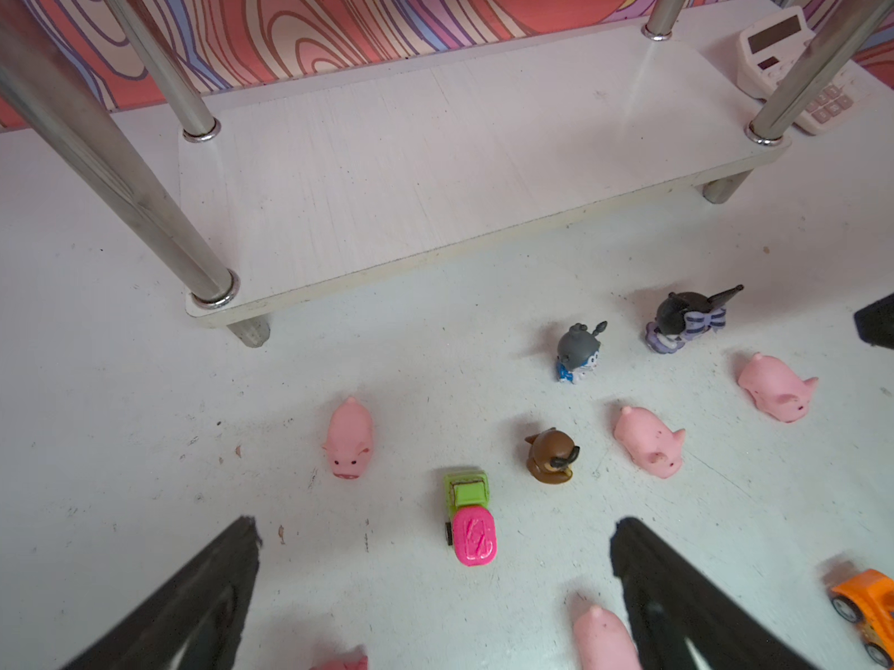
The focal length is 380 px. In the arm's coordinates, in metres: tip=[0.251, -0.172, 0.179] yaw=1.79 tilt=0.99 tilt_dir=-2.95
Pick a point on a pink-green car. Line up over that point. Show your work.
Pink-green car: pixel (470, 521)
Where the gripper would land: (421, 552)
Gap right in the image ≈ 0.028 m
Gap up in the image ≈ 0.014 m
Image right, in the arm's axes = (cos(yaw), sin(yaw)) = (cos(1.79), sin(1.79)) = (-0.217, 0.976)
Image up, in the arm's axes = (-sin(yaw), cos(yaw)) = (-0.976, -0.217)
Move = gap right × image right + gap up × image up = 0.028 × (-0.217, 0.976) + 0.014 × (-0.976, -0.217) = (-0.020, 0.024) m
New position = tip + move = (0.251, -0.172) + (-0.020, 0.024) = (0.231, -0.148) m
Length of the move = √((-0.020)² + 0.024²) = 0.031 m
Lined up already (within 0.02 m)? 0.031 ≥ 0.02, so no
